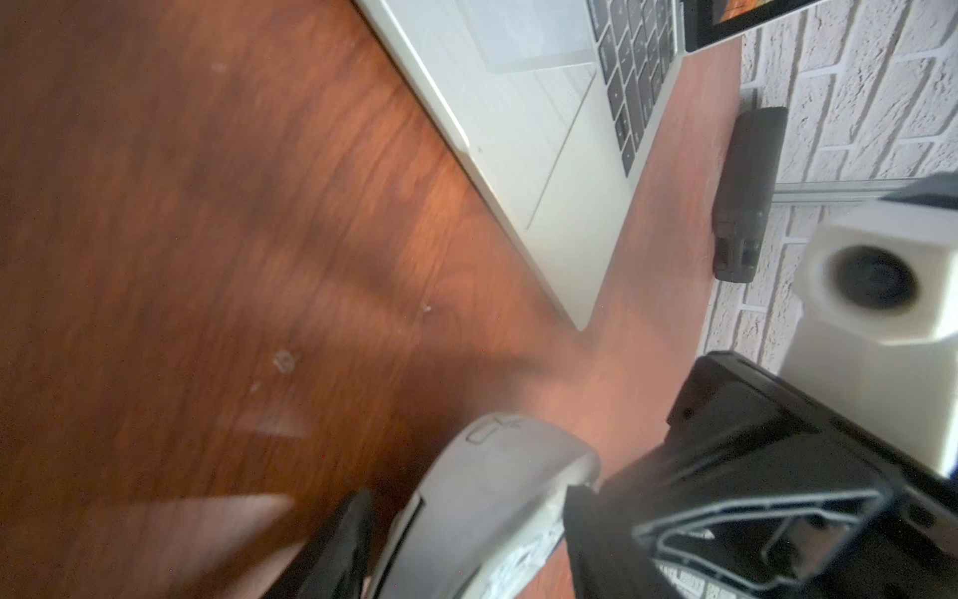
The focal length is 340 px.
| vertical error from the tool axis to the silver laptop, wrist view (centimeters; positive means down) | -10.3 |
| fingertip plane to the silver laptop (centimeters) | 9.1 |
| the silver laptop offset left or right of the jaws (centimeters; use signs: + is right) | 2.8 |
